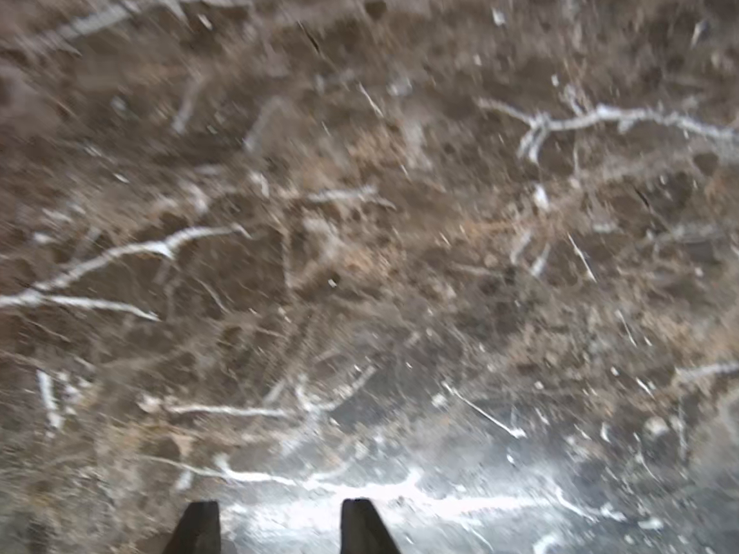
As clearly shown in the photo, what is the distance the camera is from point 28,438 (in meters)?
0.26

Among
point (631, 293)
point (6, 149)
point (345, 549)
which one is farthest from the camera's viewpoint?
point (631, 293)

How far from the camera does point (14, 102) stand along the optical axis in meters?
0.27

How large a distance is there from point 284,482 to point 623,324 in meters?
0.25

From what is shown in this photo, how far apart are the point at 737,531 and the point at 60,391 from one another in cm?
46.9

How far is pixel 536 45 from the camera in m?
0.33

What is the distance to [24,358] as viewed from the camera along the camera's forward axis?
262mm

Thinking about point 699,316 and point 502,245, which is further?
point 699,316

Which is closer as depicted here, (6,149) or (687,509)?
(6,149)

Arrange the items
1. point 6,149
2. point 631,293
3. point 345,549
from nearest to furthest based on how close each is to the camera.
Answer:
1. point 345,549
2. point 6,149
3. point 631,293

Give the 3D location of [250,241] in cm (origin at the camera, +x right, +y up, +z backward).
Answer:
(-8.5, 2.3, -29.4)

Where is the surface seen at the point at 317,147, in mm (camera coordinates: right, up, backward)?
(-39, 86, -304)

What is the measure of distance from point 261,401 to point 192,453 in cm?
5.9

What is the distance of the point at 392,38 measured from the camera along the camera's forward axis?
31.6cm

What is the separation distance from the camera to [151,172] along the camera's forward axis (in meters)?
0.28

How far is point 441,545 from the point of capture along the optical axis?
312 millimetres

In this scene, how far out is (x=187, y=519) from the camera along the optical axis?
78mm

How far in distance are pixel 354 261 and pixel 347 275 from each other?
0.01 m

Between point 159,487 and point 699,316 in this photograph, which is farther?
point 699,316

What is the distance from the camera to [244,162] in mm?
295

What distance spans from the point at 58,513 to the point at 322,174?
0.952 ft

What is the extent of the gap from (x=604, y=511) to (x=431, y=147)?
0.26 meters

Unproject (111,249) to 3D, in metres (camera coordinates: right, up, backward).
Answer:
(-0.183, 0.018, -0.276)
